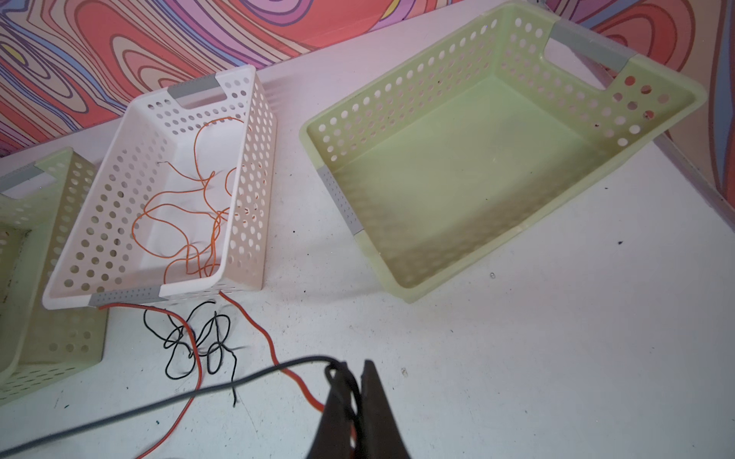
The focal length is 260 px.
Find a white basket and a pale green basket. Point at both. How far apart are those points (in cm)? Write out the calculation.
White basket: pixel (105, 271), depth ≈ 31.8 cm
Pale green basket: pixel (478, 136), depth ≈ 32.6 cm
Gap in the image plane ≈ 49.1 cm
Depth gap = 32.6 − 31.8 = 0.8 cm
Distance = √(gap in the image plane² + depth gap²) = √(49.1² + 0.8²) = 49.1 cm
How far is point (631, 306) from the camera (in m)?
0.22
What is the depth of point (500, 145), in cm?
31.2
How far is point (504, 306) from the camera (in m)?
0.24
